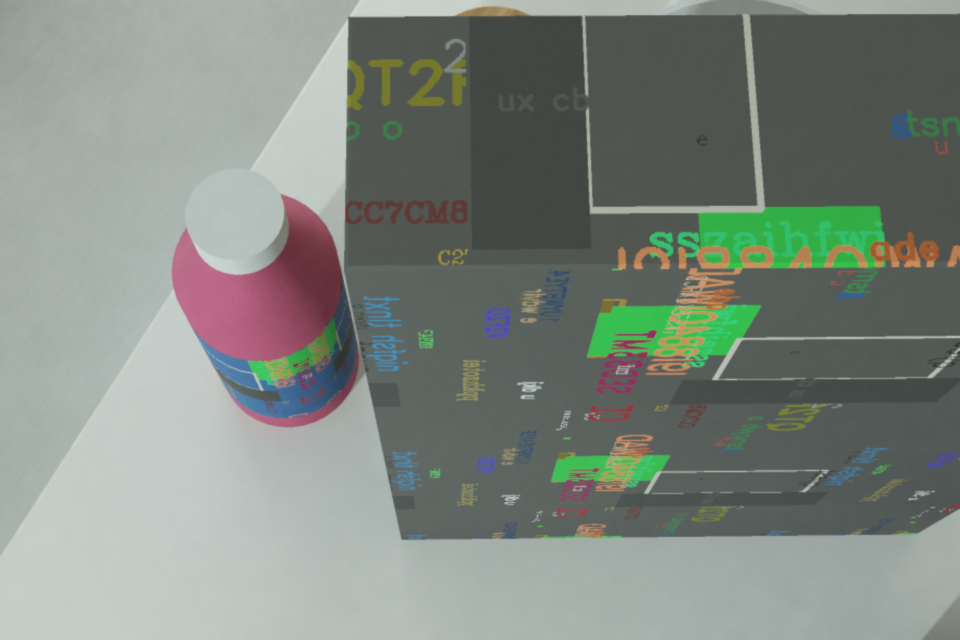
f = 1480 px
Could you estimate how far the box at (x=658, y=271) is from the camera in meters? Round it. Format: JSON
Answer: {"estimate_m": 0.29}
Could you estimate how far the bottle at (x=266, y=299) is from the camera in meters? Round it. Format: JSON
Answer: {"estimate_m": 0.47}
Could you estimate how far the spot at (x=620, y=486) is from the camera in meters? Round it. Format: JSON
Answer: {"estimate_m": 0.48}
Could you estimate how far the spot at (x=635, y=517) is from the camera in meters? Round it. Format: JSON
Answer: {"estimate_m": 0.54}
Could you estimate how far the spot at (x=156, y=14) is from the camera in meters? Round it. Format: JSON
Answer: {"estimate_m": 1.61}
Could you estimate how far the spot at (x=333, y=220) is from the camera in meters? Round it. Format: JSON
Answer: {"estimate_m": 0.62}
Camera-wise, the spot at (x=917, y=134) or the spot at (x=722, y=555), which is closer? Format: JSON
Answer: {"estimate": "spot at (x=917, y=134)"}
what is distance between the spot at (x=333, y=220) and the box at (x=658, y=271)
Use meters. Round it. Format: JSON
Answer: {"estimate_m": 0.35}
